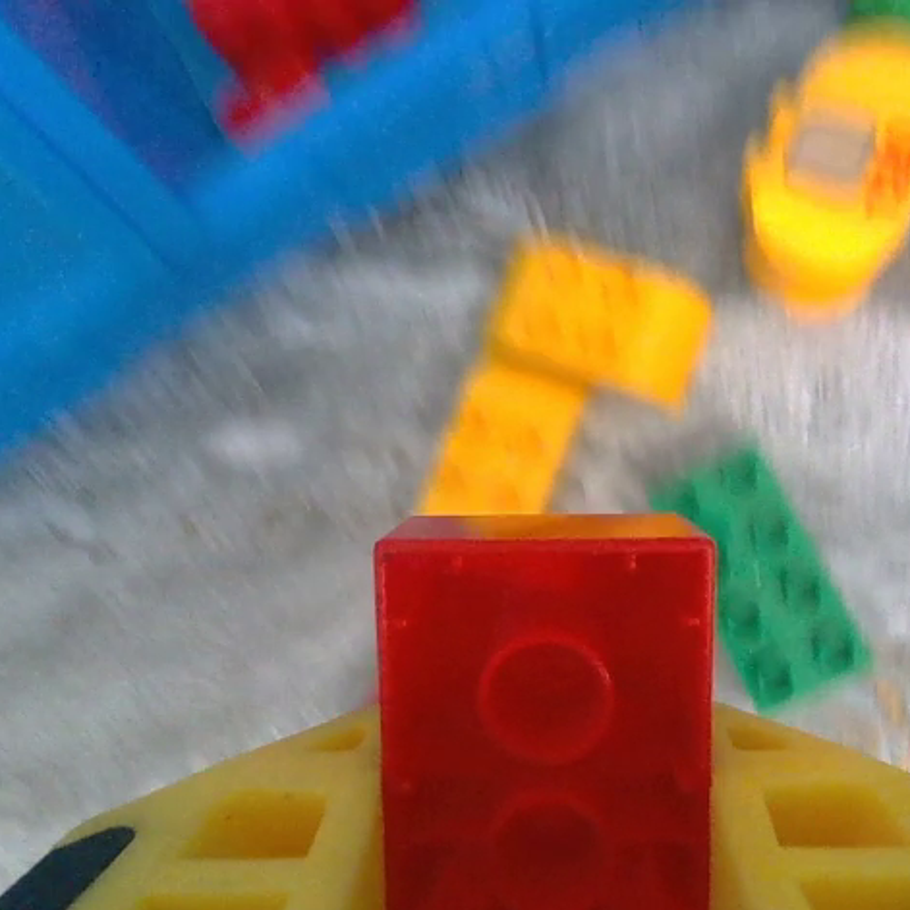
If a divider is placed between the orange-yellow brick @ <592, 317> and the green brick @ <789, 632>, on which side of it in the image does the orange-yellow brick @ <592, 317> end up, right or left? Answer: left
From the camera's view, which side of the green brick @ <789, 632> should I push, right or left, to slide it away from the orange-yellow brick @ <592, 317>? Answer: left
After a pan to centre the blue bin @ <82, 207> that goes twice as far as needed, on which side of centre does the blue bin @ <82, 207> end up, right or left? Answer: right
